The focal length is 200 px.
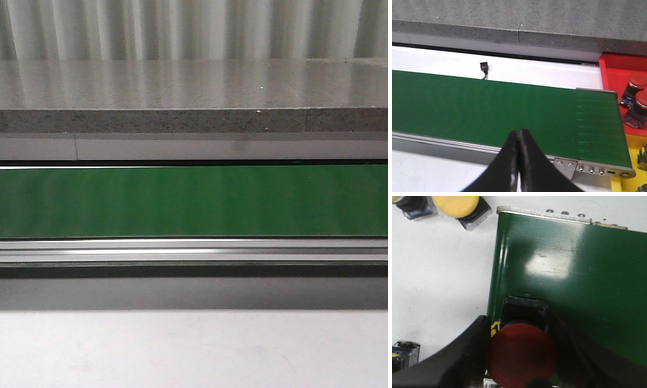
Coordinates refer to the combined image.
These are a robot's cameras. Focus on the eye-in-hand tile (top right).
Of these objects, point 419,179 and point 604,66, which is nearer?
point 419,179

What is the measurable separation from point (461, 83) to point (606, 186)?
0.33 m

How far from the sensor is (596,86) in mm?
491

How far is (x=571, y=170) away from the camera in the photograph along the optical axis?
0.31m

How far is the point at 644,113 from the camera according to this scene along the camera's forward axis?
0.37 metres

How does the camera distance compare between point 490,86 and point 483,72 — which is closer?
point 490,86

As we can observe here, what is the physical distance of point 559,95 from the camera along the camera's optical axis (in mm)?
379

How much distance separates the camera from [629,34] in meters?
0.48

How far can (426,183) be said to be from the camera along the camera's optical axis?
13.41 inches

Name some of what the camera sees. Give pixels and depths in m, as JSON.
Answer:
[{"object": "red tray", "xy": [614, 66], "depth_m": 0.528}]

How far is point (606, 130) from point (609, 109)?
4.8cm

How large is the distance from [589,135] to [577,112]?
4.8cm

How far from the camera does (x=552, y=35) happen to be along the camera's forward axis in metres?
0.49

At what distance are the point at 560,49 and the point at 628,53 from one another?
16.5 cm

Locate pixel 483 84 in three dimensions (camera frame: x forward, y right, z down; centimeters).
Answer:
(40.6, -7.1, -1.5)

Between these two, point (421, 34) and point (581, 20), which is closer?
point (581, 20)

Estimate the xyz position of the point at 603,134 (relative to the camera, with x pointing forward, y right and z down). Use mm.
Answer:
(318, 137, 69)

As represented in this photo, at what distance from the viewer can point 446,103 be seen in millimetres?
372
